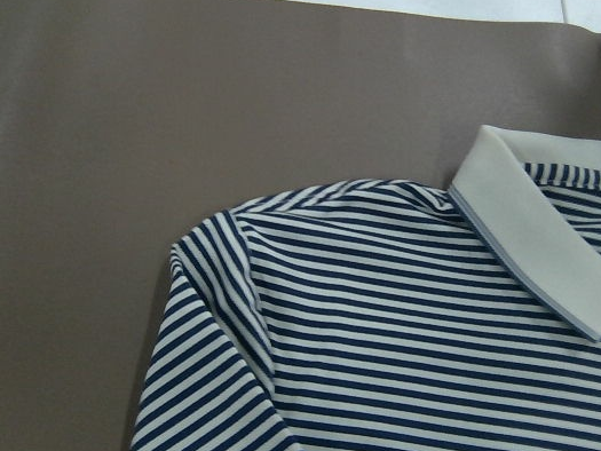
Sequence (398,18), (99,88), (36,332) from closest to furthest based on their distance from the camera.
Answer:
(36,332)
(99,88)
(398,18)

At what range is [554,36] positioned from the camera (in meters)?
0.32

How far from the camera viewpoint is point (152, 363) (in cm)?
22.6

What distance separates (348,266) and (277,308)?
0.04 metres

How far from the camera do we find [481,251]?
25.7 cm

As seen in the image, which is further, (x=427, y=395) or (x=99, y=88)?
(x=99, y=88)

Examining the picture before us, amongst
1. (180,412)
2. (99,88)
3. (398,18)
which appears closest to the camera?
(180,412)

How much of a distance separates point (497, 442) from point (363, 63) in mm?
208

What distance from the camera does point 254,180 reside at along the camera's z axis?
0.27 m

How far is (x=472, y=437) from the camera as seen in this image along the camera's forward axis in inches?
8.87

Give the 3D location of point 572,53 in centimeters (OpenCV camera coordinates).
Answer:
(16.0, -10.1, 31.1)

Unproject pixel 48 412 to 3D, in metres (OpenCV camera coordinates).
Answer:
(-0.106, 0.079, 0.224)

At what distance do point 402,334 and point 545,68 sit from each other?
0.18 metres

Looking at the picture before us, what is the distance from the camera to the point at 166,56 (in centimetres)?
29.9

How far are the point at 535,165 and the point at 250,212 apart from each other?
14.5 centimetres

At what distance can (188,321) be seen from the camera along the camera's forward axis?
22.9 centimetres

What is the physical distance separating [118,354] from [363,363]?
0.11 m

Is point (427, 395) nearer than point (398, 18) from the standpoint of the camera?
Yes

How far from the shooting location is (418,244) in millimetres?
258

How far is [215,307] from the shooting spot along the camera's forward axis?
9.36 inches

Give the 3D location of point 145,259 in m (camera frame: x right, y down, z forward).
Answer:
(-0.073, 0.016, 0.254)

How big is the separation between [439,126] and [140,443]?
214mm
